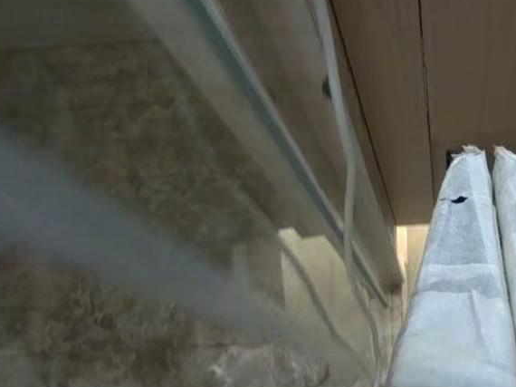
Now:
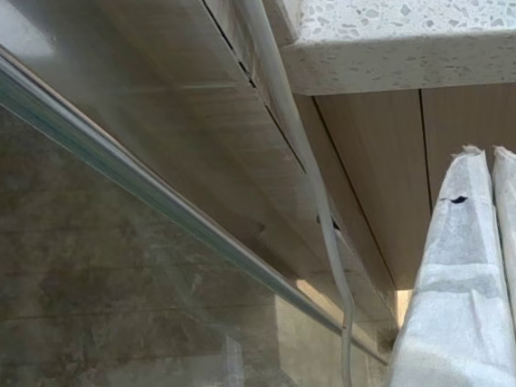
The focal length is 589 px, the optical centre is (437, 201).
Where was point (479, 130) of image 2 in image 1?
[470, 12]
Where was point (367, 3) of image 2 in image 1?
out of view
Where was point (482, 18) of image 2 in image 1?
out of view
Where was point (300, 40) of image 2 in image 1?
out of view
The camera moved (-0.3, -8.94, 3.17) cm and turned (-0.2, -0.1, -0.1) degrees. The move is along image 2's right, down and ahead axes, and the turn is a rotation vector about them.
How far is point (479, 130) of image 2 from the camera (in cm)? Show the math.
In image 1: (470, 12)
Lens distortion: small
Without the rotation = (470, 12) rotated by (0.2, 0.1, 0.1) degrees = (471, 10)
Disparity in y = 10 − 130 = -120 px
Pixels from centre = 10 − 201 = -191 px
Depth = (focal length × move down − pixels from centre × move ahead) / disparity = (589 × (-8.94) − (-191) × 3.17) / (-120) = (-5265.66 − (-605.47)) / (-120) = -4660.19 / (-120) = 38.8 cm
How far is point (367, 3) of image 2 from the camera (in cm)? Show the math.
In image 1: out of view, so can't triangulate
Depth by eye ≈ 23.7 cm
